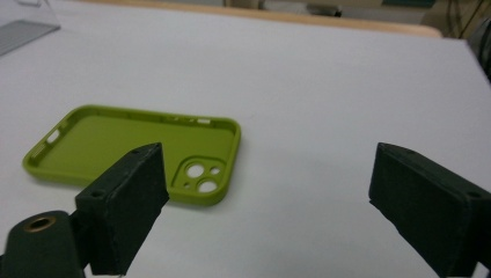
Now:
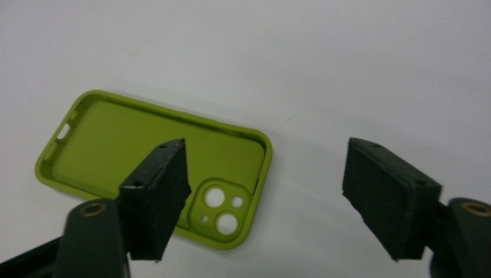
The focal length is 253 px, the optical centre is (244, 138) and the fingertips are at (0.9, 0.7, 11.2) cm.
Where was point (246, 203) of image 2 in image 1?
[222, 170]
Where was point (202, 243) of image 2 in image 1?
[184, 202]
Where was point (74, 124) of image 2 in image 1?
[64, 132]
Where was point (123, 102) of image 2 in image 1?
[111, 112]
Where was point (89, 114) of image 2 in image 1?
[79, 124]
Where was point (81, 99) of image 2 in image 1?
[73, 112]
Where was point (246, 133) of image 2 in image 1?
[219, 123]
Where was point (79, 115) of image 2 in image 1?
[69, 125]
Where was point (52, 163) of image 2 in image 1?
[39, 160]
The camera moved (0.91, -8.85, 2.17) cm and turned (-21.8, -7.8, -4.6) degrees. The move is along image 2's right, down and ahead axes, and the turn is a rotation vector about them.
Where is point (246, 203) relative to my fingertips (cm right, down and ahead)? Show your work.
In image 1: (222, 170)
Lens distortion: small
Corrected for the turn = (222, 170) rotated by (21.8, 7.8, 4.6) degrees = (258, 72)
Disparity in y = 72 - 203 = -131 px
Pixels from centre = 72 - 138 = -66 px
Depth = (focal length · move down - pixels from centre · move ahead) / disparity = (253 · (-8.85) - (-66) · 2.17) / (-131) = (-2239.05 - (-143.22)) / (-131) = -2095.83 / (-131) = 16.0 cm
Right of the camera = (x - centre x) · depth / focal length = (246 - 244) · 16.0 / 253 = 0.1 cm
Down from the camera = (y - centre y) · depth / focal length = (203 - 138) · 16.0 / 253 = 4.1 cm
From the fingertips = (right, down, depth) - fingertips = (0.1, 4.1, 16.0) - (0.9, 0.7, 11.2) = (-0.8, 3.4, 4.8) cm
If I closed now, would that point be between the fingertips? no
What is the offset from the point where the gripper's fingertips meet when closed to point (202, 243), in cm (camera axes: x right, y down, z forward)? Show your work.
In image 1: (184, 202)
Lens distortion: small
Corrected for the turn = (184, 202) rotated by (21.8, 7.8, 4.6) degrees = (220, 100)
Disparity in y = 100 - 243 = -143 px
Pixels from centre = 100 - 138 = -38 px
Depth = (focal length · move down - pixels from centre · move ahead) / disparity = (253 · (-8.85) - (-38) · 2.17) / (-143) = (-2239.05 - (-82.46)) / (-143) = -2156.59 / (-143) = 15.1 cm
Right of the camera = (x - centre x) · depth / focal length = (202 - 244) · 15.1 / 253 = -2.5 cm
Down from the camera = (y - centre y) · depth / focal length = (243 - 138) · 15.1 / 253 = 6.3 cm
From the fingertips = (right, down, depth) - fingertips = (-2.5, 6.3, 15.1) - (0.9, 0.7, 11.2) = (-3.4, 5.6, 3.9) cm
If I closed now, would that point be between the fingertips? no
